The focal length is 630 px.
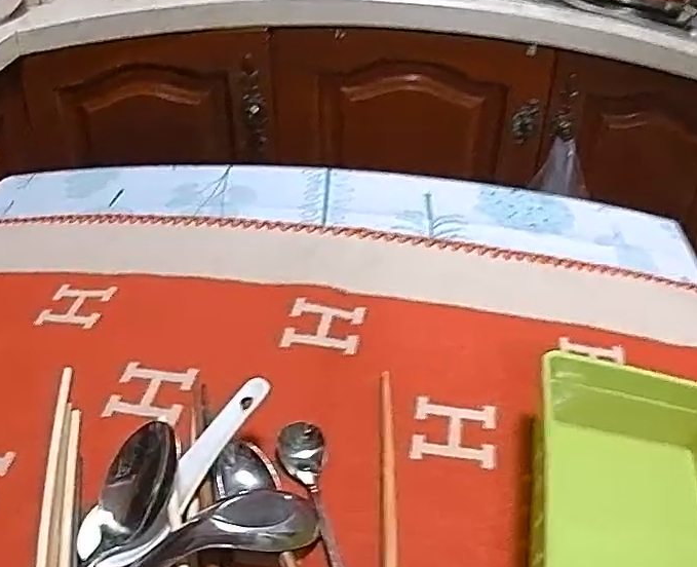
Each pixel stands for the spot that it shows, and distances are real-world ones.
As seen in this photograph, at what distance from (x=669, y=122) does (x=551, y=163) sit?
19.2cm

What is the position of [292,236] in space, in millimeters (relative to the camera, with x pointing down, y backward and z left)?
(-35, -467, 41)

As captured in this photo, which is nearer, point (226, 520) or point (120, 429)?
point (226, 520)

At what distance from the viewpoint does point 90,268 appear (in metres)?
0.439

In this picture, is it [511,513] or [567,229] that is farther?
[567,229]

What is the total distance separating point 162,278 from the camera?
0.428 metres

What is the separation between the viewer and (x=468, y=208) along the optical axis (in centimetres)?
52.3

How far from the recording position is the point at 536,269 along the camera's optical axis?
451 mm

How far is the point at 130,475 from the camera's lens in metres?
0.273

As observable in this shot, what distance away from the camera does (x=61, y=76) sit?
78.1 cm

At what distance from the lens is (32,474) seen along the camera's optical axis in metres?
0.296

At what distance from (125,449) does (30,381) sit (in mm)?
112

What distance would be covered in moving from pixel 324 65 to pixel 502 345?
53.1 centimetres

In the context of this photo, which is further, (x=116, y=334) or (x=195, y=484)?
(x=116, y=334)

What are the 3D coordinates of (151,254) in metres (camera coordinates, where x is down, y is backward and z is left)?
(-0.026, -0.450, 0.143)

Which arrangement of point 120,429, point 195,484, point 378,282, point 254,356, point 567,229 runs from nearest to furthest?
1. point 195,484
2. point 120,429
3. point 254,356
4. point 378,282
5. point 567,229

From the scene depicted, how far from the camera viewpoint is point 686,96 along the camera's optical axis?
0.771 metres

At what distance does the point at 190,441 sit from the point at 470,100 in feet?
2.124

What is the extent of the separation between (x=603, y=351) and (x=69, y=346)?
344 millimetres

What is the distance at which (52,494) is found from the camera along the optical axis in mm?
283

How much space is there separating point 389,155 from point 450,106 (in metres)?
0.110

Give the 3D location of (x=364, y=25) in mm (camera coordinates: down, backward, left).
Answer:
(-329, -750, -25)

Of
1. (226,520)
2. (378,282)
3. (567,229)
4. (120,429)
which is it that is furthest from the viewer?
(567,229)
